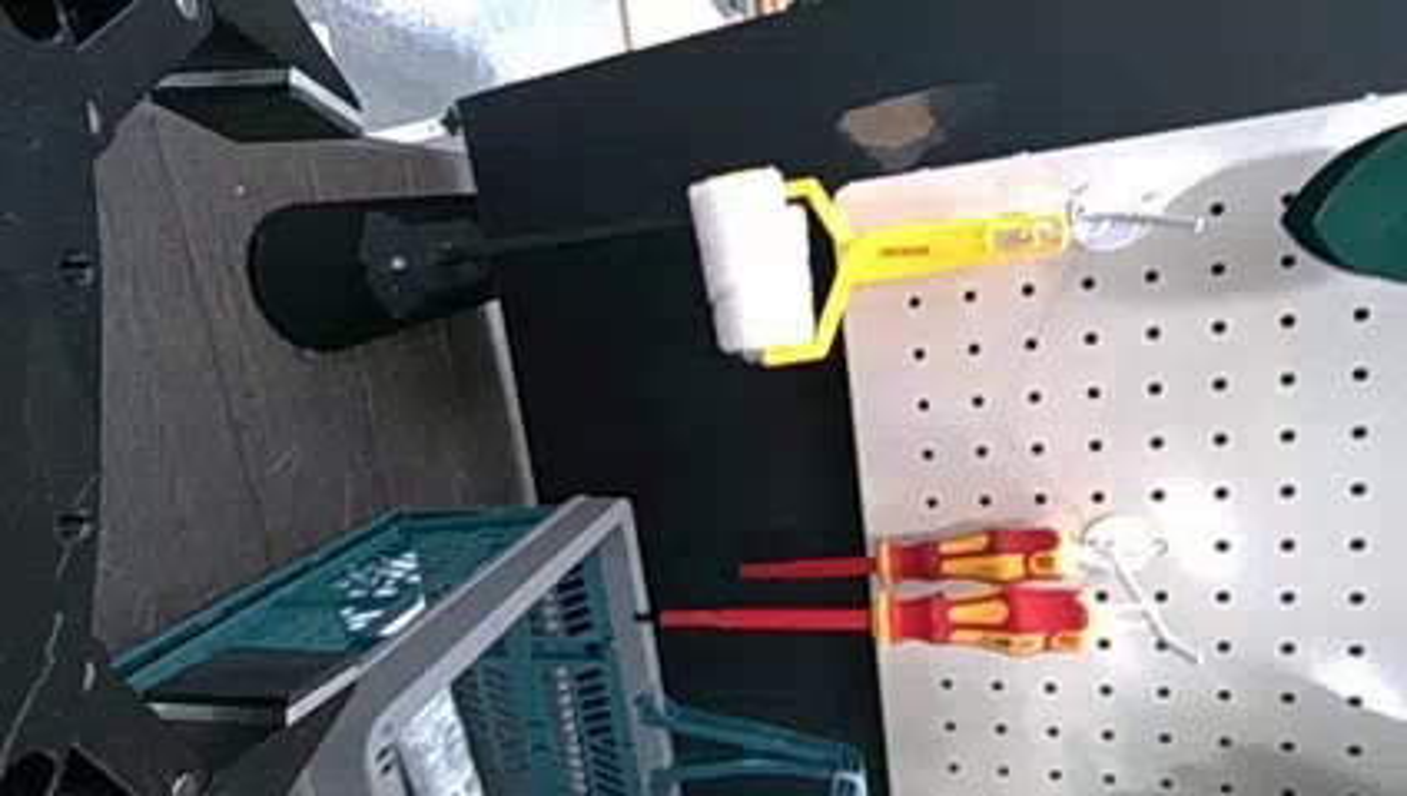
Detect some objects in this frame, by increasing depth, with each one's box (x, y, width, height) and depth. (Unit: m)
1. dark green object: [1284, 126, 123, 156], 0.249 m
2. yellow paint roller: [690, 169, 382, 199], 0.322 m
3. red yellow screwdriver: [660, 587, 432, 70], 0.329 m
4. white pegboard hook: [1069, 179, 139, 73], 0.352 m
5. white pegboard: [846, 96, 561, 700], 0.360 m
6. red yellow screwdriver: [740, 527, 335, 57], 0.377 m
7. white pegboard hook: [1082, 514, 123, 153], 0.387 m
8. teal plastic crate: [116, 507, 531, 289], 0.427 m

